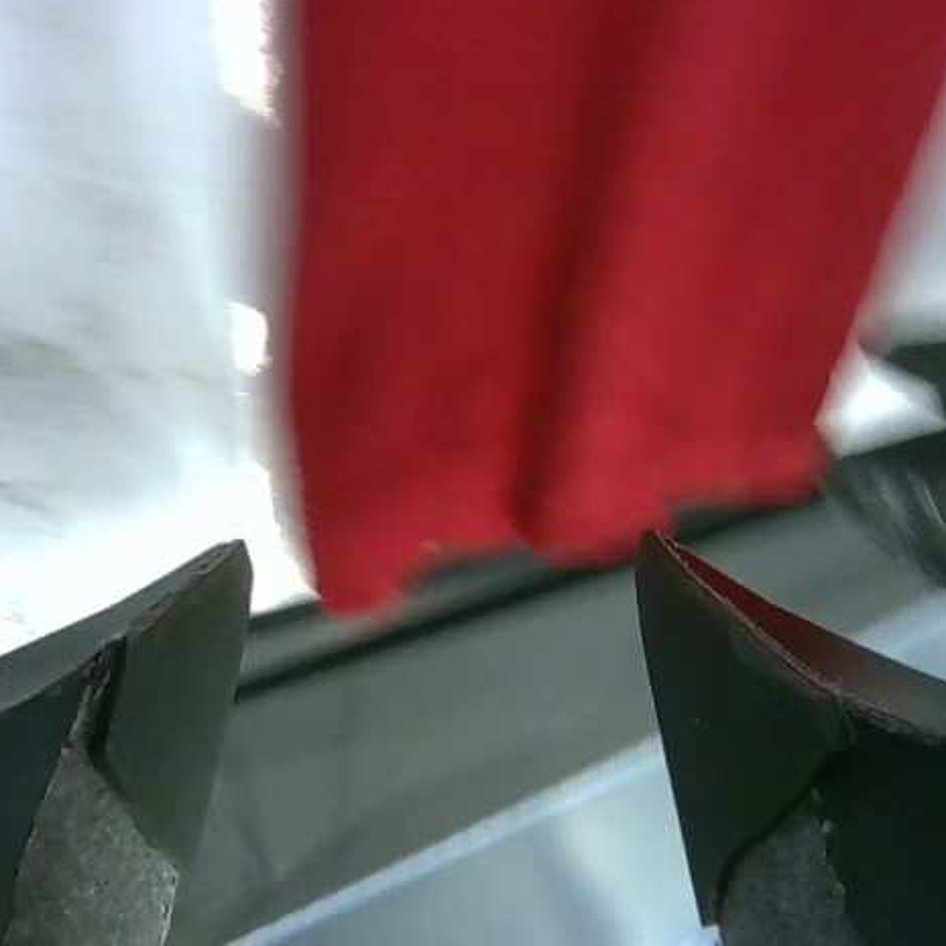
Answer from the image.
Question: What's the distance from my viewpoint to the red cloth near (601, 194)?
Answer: 0.164 metres

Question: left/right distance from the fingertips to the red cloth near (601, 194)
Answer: 0.034 metres to the right

